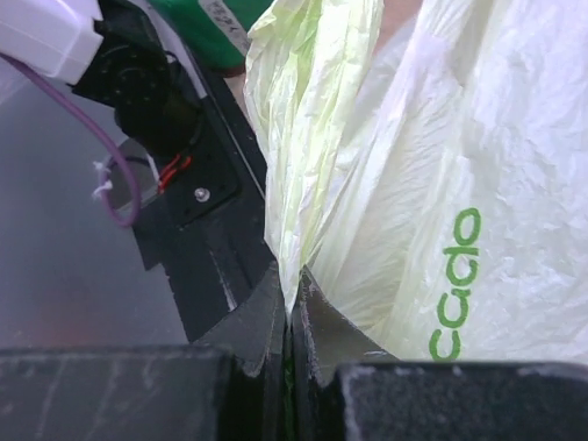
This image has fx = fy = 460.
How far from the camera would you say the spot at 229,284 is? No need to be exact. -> The spot at 229,284 sits about 38 centimetres away.
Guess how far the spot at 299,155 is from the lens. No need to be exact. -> Estimated at 11 centimetres.
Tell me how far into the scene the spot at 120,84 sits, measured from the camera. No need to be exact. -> Looks like 35 centimetres.
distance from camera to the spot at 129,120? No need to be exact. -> Depth: 38 centimetres.
